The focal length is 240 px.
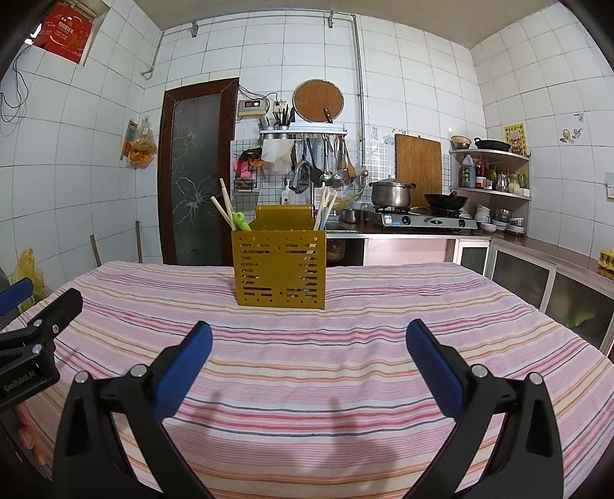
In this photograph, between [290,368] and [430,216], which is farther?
[430,216]

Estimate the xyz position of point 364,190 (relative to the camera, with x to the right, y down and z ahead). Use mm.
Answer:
(406, -442, 1620)

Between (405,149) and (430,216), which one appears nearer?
(430,216)

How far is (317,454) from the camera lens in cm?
13.1

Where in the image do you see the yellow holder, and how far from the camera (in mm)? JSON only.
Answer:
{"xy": [280, 268], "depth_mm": 375}

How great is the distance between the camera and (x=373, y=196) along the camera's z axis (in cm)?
138.4

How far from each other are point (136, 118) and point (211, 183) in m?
0.965

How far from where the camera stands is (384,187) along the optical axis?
4.252 ft

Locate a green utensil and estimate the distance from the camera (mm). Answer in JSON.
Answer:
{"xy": [241, 221], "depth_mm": 355}

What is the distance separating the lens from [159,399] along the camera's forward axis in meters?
0.055

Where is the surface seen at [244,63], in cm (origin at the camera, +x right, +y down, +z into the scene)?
(-49.7, -146.9, 136.4)

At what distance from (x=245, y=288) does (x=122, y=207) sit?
1693 mm

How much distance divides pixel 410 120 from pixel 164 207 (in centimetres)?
208.1

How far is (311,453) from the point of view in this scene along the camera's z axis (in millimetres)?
132

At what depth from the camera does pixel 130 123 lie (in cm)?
126.7

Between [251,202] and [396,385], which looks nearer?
[396,385]

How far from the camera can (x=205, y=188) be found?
1603 mm

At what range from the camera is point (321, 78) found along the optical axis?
143.9 centimetres

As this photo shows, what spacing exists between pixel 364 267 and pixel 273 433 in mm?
455
